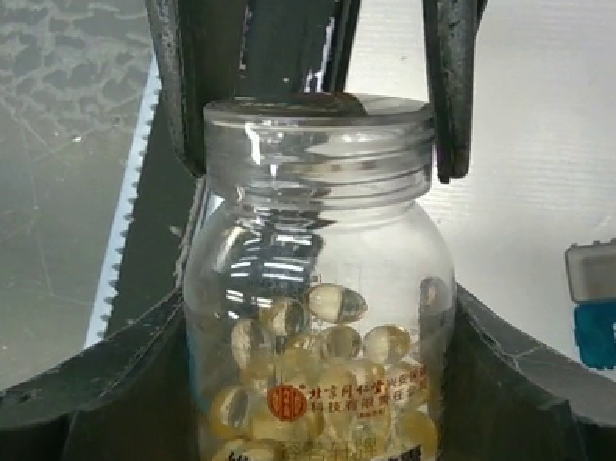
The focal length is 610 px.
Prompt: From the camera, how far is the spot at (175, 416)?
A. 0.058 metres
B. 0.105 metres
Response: B

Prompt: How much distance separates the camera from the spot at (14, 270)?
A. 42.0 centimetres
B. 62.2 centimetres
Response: A

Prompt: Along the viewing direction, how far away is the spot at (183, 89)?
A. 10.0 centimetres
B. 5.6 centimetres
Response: A

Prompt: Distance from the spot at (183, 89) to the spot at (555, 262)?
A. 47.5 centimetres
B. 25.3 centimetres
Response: B

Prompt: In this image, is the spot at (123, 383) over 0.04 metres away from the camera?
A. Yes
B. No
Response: A

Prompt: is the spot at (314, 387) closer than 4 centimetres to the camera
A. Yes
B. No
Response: B

